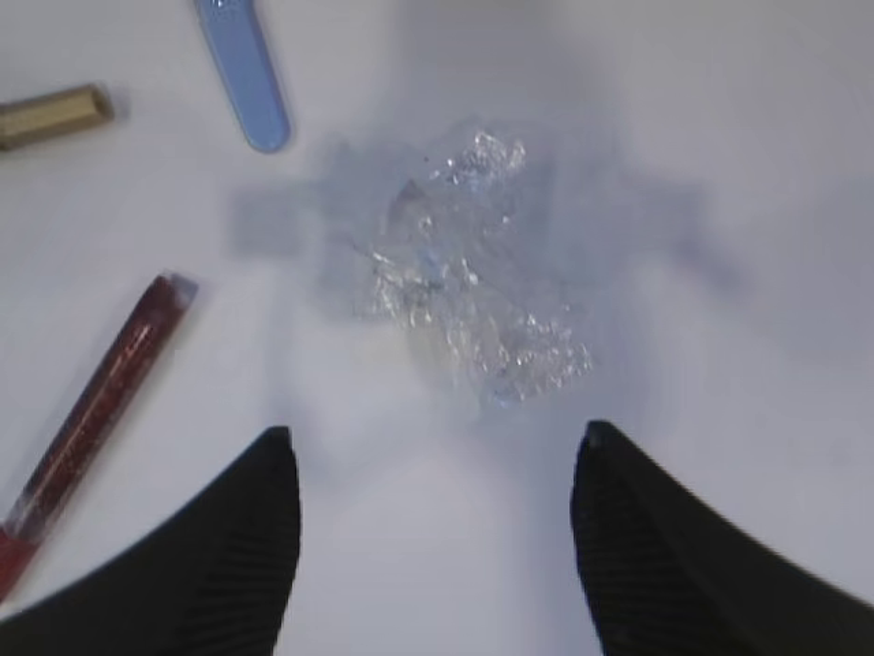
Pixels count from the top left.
From the look of it, the plastic sheet at pixel x=459, y=287 is 23 centimetres from the camera.
The lateral offset of the plastic sheet at pixel x=459, y=287 from the gripper fingertips is 1 centimetre to the right.
